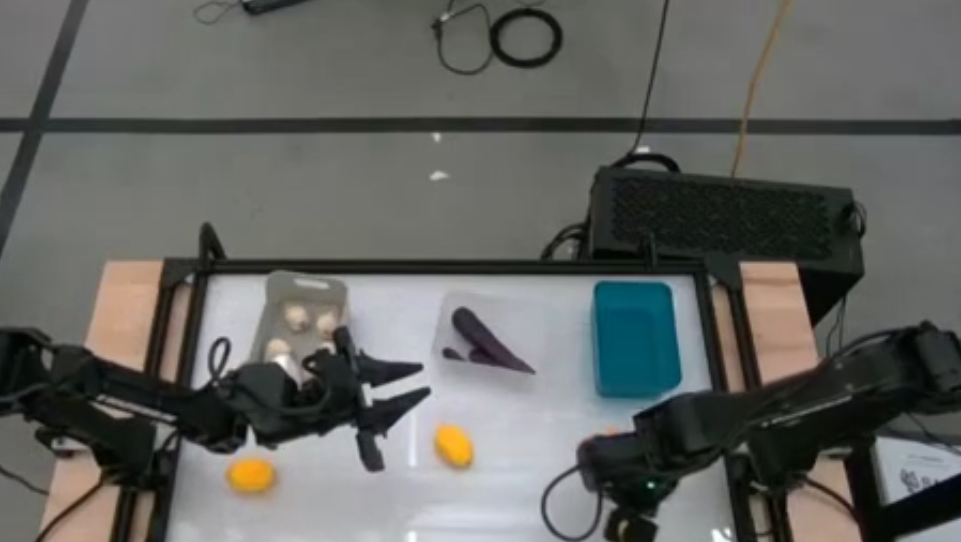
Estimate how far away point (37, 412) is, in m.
0.76
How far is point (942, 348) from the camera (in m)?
0.68
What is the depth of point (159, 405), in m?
0.75
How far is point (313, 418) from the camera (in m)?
0.80
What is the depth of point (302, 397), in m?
0.81
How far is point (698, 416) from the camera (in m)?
0.72
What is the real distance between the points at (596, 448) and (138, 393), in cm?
50.5
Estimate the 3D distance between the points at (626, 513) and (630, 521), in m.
0.01
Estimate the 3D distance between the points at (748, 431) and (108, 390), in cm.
67.3
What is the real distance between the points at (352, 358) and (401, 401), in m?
0.09
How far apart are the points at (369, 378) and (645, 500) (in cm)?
38.2
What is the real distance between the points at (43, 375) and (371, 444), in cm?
37.0
